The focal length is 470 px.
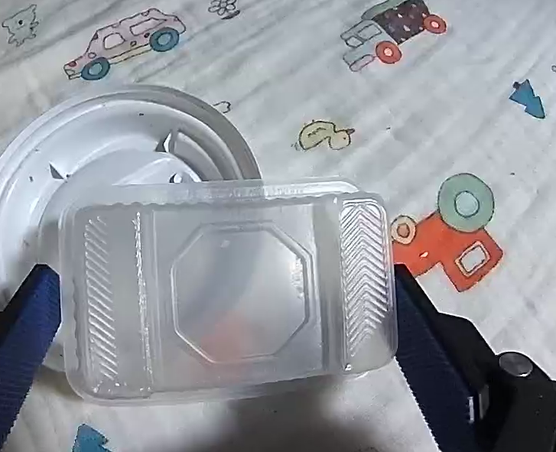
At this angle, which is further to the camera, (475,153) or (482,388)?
(475,153)

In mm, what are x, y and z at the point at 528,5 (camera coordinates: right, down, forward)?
(128, -100, 190)

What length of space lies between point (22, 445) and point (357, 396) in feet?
0.338

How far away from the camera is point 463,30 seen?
0.183m

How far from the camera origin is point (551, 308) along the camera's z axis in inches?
5.41

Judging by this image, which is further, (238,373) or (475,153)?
(475,153)

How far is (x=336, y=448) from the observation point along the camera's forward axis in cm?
12.5

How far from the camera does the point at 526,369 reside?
0.263 feet

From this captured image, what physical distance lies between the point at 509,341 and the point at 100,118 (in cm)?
15.7

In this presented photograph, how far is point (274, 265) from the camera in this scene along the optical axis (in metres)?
0.107

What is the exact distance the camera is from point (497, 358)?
0.084 meters

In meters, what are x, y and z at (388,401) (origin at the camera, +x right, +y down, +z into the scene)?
(0.033, 0.052, 0.130)

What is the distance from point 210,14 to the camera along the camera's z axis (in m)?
0.189

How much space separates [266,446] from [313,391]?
0.068ft

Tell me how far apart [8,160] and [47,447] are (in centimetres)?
9.7

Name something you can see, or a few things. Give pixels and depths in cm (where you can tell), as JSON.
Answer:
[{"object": "white round plastic lid", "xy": [95, 162], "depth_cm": 16.0}, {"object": "clear plastic tray", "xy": [231, 292]}]

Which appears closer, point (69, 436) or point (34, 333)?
point (34, 333)

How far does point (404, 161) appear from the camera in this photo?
159 millimetres
